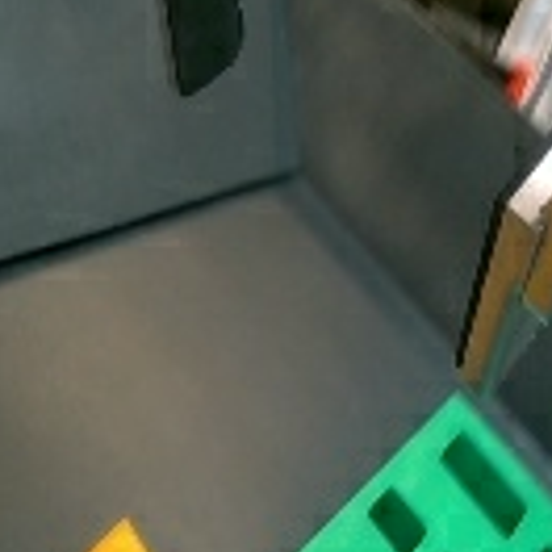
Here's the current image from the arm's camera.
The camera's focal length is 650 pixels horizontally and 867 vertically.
**Depth of the point at (81, 69) from the viewer in cm? No need to be exact. Number only.**
46

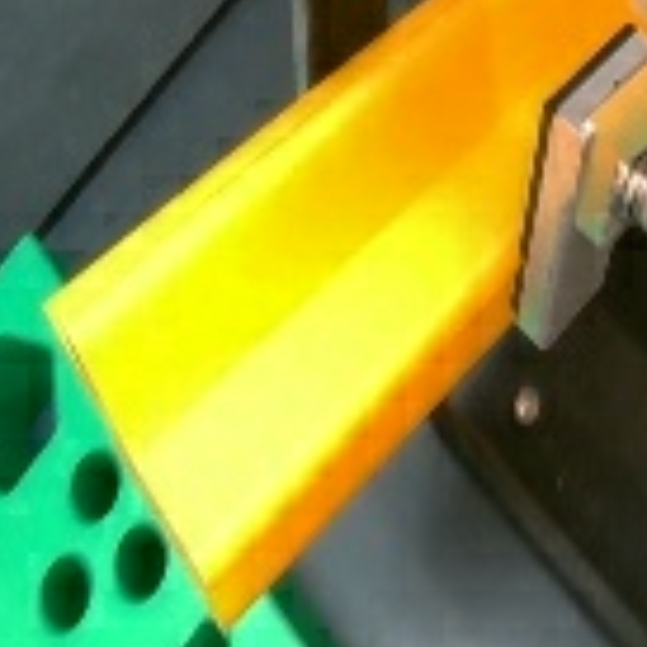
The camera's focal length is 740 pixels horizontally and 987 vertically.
**Depth of the point at (299, 347) from the viewer in cm? No need to be exact. Number only.**
12

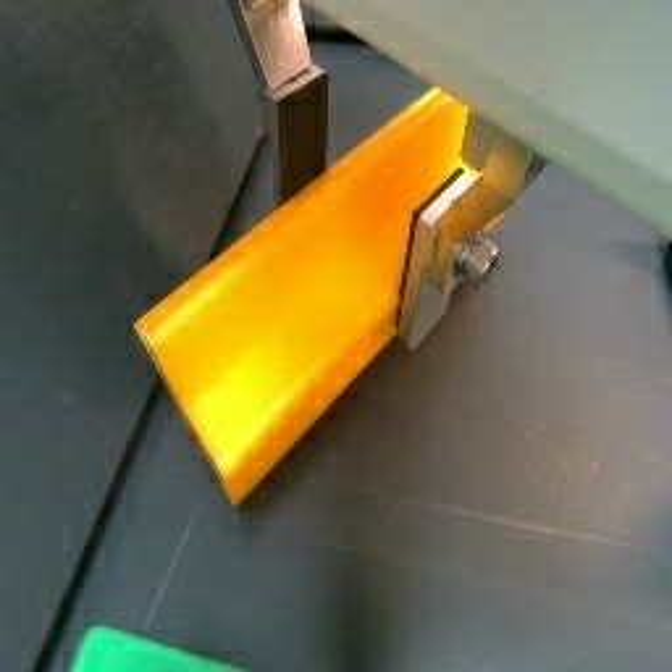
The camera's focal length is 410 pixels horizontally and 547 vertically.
**Depth of the point at (219, 513) from the viewer in cm? No need to be exact. Number only.**
14

